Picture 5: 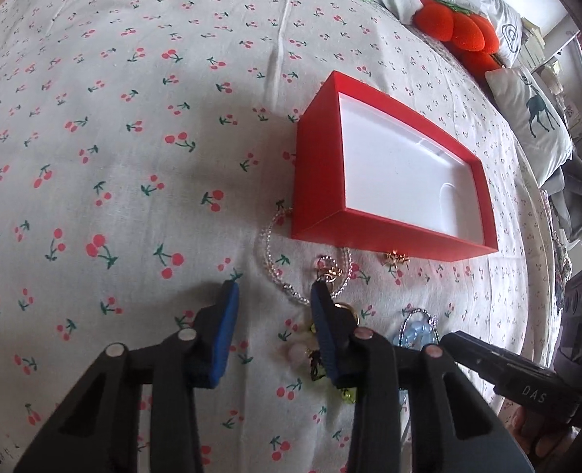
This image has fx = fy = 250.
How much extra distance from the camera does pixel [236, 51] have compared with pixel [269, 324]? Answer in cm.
3.0 centimeters.
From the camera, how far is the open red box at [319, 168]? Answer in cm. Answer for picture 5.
12.5 centimeters.
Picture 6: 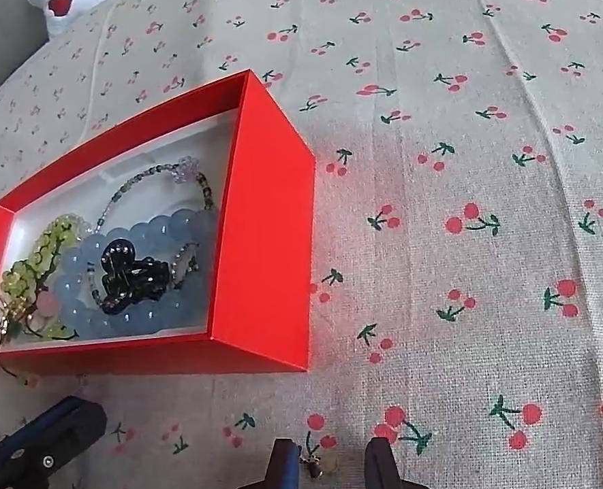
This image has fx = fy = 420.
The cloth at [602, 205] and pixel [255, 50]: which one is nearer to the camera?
The cloth at [602, 205].
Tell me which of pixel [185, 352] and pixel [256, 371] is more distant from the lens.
Pixel [256, 371].
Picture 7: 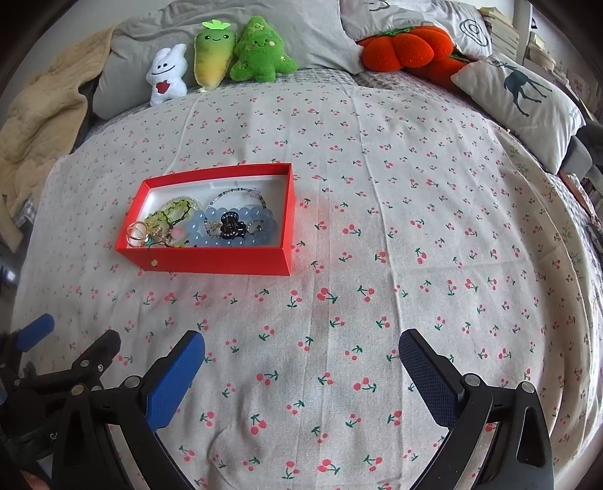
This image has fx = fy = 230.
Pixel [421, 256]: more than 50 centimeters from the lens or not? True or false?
False.
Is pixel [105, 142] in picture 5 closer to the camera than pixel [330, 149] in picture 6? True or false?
True.
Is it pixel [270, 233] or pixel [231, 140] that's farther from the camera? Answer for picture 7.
Pixel [231, 140].
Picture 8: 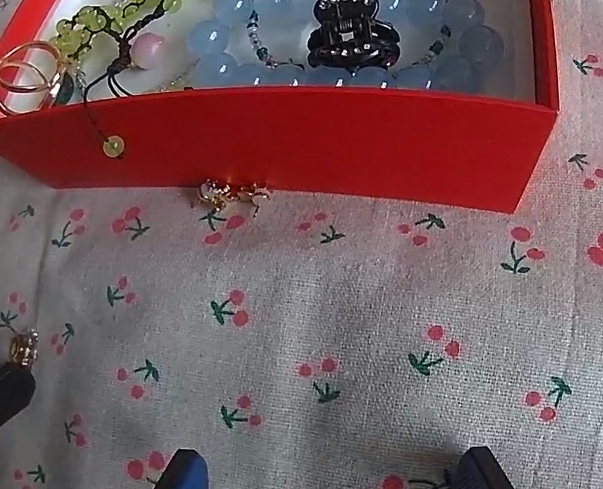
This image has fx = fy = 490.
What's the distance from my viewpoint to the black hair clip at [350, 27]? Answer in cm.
11.4 centimeters.
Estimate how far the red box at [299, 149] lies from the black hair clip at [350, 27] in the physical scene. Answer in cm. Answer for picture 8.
3.4 centimeters.
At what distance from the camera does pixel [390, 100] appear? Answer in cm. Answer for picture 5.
13.4 centimeters.
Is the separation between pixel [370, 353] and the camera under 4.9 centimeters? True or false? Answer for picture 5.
False.
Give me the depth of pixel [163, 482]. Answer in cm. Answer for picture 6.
13.5 centimeters.
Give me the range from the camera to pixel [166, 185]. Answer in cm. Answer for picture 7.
22.1 centimeters.
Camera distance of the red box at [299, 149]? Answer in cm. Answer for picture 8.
12.5 centimeters.
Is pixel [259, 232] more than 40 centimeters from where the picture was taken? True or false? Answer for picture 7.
False.
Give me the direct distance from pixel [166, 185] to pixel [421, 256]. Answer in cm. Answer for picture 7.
28.9 centimeters.
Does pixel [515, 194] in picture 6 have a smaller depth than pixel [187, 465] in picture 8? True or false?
False.
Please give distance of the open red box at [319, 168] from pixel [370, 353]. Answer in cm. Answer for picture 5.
9.3 centimeters.
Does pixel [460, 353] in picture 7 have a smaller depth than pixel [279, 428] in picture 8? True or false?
False.
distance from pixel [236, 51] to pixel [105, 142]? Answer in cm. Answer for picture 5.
12.8 centimeters.
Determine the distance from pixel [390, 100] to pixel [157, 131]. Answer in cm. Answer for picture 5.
14.8 centimeters.
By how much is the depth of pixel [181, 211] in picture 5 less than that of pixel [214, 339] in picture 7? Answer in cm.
6.8 centimeters.
